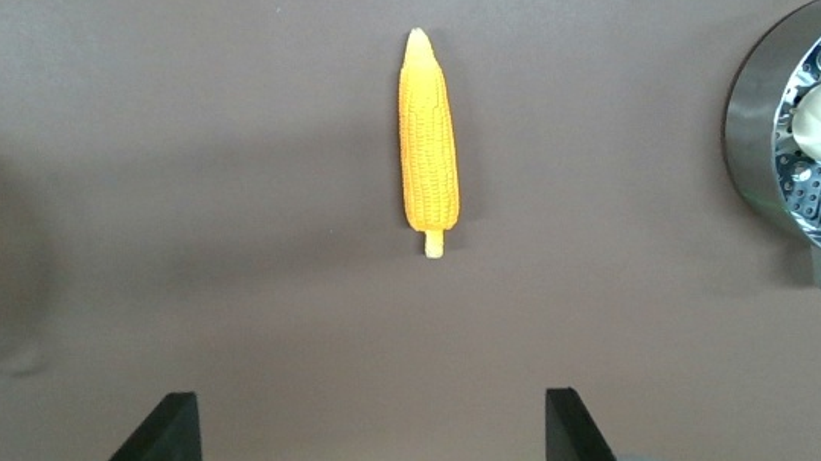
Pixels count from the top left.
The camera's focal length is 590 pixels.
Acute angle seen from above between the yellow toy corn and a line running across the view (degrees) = 85
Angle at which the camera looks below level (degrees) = 71
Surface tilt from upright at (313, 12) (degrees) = 90
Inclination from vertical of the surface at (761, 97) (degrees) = 8
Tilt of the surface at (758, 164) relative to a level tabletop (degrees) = 82
